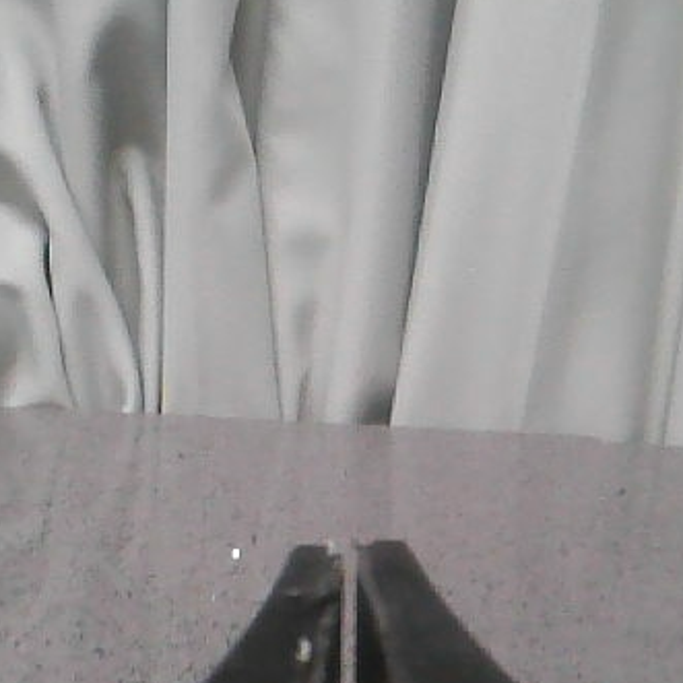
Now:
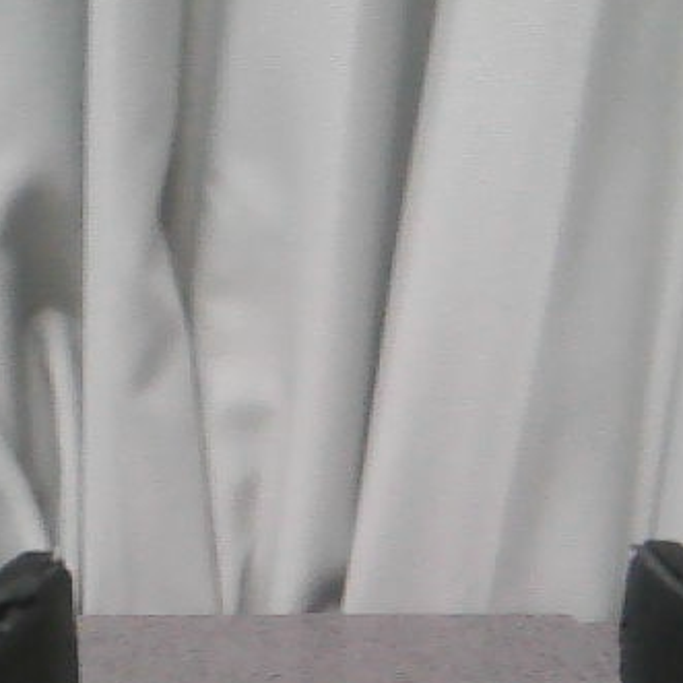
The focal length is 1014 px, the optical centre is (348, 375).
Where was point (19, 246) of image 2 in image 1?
[110, 77]
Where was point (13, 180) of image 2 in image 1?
[107, 12]
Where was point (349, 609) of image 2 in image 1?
[398, 421]
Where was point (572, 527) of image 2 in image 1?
[598, 351]
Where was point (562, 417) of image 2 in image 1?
[591, 245]
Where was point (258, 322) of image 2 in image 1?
[319, 153]
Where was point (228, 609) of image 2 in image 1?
[288, 416]
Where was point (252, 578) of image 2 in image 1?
[311, 390]
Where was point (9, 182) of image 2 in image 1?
[104, 14]
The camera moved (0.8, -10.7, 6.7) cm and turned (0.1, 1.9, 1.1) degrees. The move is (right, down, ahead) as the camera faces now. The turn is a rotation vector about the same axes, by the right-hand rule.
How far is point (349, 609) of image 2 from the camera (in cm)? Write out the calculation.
Match in image 1: (398, 421)
Lens distortion: small
Without the rotation = (398, 421) rotated by (-0.1, -1.9, -1.1) degrees = (365, 422)
Shift in y = 422 - 609 = -187 px
Pixels from centre = 422 - 375 = 47 px
Depth = (focal length × move down - pixels from centre × move ahead) / shift = (1014 × (-10.7) - 47 × 6.7) / (-187) = (-10849.8 - 314.9) / (-187) = -11164.7 / (-187) = 59.7 cm
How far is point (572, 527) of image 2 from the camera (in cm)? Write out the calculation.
Match in image 1: (598, 351)
Lens distortion: small
Without the rotation = (598, 351) rotated by (-0.1, -1.9, -1.1) degrees = (562, 349)
Shift in y = 349 - 527 = -178 px
Pixels from centre = 349 - 375 = -26 px
Depth = (focal length × move down - pixels from centre × move ahead) / shift = (1014 × (-10.7) - (-26) × 6.7) / (-178) = (-10849.8 - (-174.2)) / (-178) = -10675.6 / (-178) = 60.0 cm
